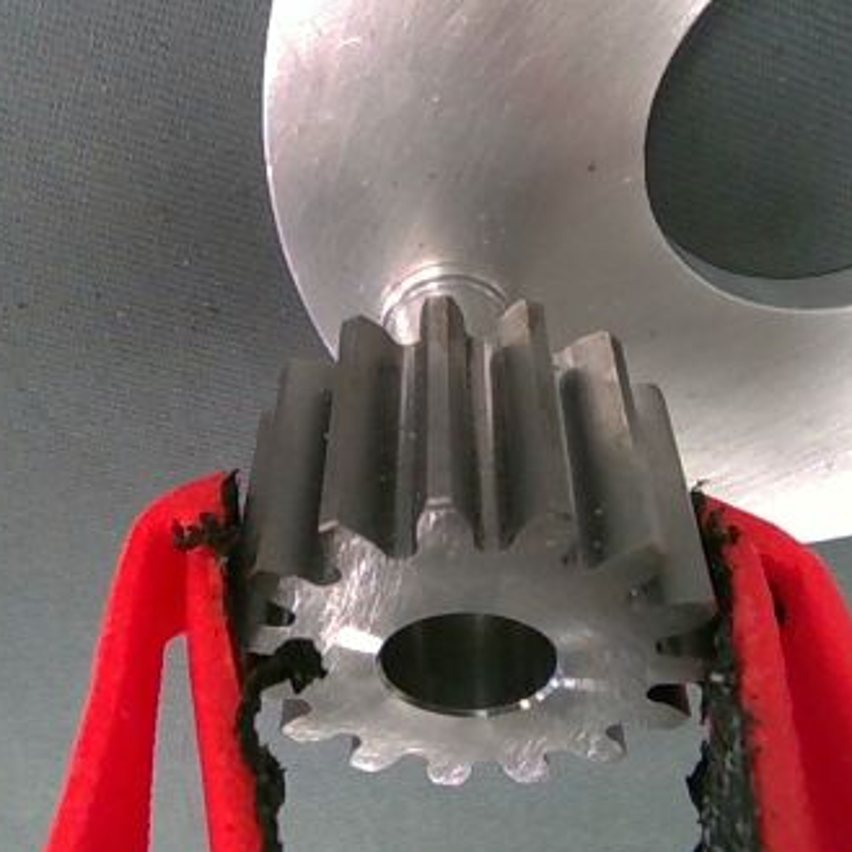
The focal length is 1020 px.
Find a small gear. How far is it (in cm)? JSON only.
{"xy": [470, 524], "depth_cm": 7.8}
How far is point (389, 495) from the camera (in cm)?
8.3
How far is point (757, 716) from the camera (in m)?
0.07
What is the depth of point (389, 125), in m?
0.12
